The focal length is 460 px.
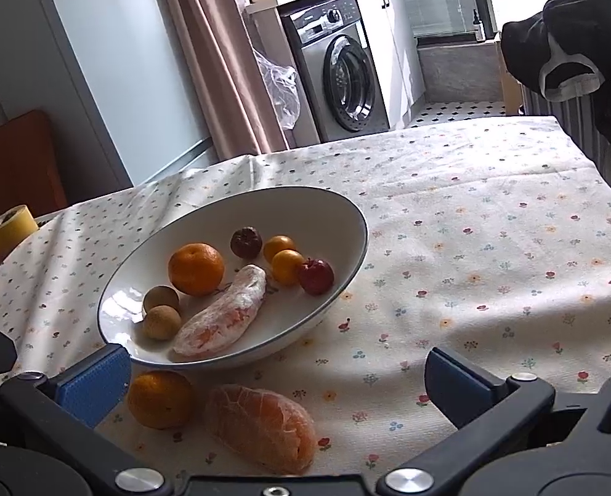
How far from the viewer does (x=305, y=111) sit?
1.722 m

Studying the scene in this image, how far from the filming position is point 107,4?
3.253ft

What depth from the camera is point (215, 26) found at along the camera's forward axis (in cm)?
123.0

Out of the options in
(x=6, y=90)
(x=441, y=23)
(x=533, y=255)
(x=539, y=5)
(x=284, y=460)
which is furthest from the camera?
(x=441, y=23)

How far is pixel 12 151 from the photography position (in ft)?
3.631

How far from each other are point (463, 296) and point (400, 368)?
0.229 feet

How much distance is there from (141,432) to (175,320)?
0.088m

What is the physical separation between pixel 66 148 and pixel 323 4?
122.4 cm

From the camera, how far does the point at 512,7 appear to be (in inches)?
90.76

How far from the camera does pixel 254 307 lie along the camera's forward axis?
307mm

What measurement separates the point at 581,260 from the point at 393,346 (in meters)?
0.146

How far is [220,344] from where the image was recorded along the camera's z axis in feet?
0.955

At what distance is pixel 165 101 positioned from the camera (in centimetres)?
119.9

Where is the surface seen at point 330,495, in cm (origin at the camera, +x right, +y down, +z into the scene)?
(0.4, 3.4, 5.6)

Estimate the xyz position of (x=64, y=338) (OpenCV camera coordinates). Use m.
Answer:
(-0.215, 0.083, 0.367)

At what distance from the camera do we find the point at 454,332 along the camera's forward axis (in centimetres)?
25.8

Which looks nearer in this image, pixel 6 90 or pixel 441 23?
pixel 6 90

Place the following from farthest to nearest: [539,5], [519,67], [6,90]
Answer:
[539,5]
[6,90]
[519,67]

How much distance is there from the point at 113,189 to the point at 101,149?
0.128 m

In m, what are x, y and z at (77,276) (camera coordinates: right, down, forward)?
(-0.253, 0.032, 0.467)

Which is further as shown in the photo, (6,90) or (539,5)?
(539,5)

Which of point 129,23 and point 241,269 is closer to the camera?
point 241,269

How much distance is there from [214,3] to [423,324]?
4.158 ft
